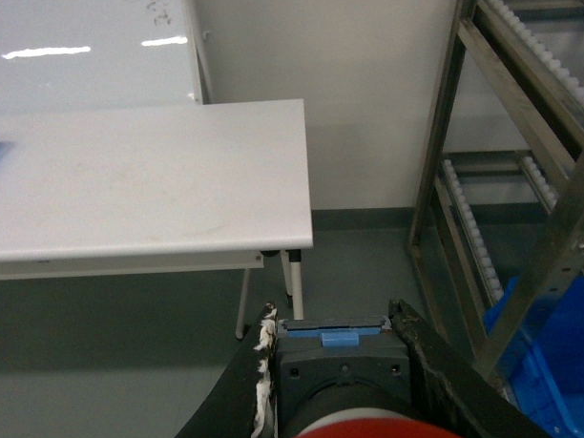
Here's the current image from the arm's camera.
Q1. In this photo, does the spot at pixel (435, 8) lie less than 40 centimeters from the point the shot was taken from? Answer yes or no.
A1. No.

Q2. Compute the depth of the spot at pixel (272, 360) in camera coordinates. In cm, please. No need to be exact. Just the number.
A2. 8

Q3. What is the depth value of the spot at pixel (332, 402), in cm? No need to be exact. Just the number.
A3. 7

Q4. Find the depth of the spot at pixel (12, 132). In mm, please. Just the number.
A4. 893

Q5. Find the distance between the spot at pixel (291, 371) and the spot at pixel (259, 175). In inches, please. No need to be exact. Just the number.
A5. 25

